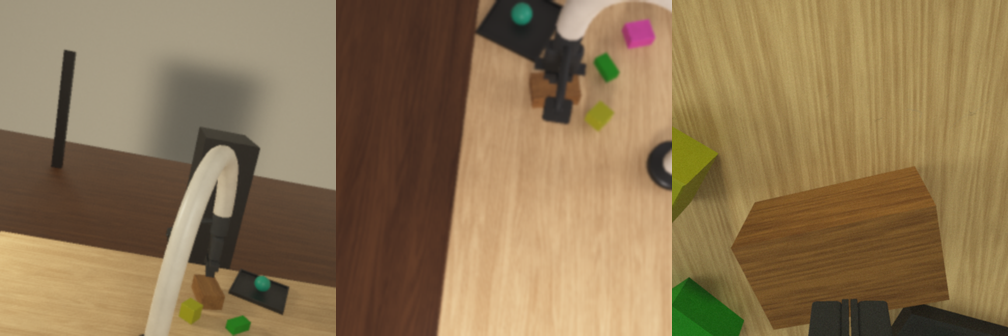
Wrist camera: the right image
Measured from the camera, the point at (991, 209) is 0.159 m away.
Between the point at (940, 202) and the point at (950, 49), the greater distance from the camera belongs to the point at (940, 202).
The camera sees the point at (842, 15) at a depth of 0.120 m.
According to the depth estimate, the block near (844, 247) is 0.124 m from the camera.
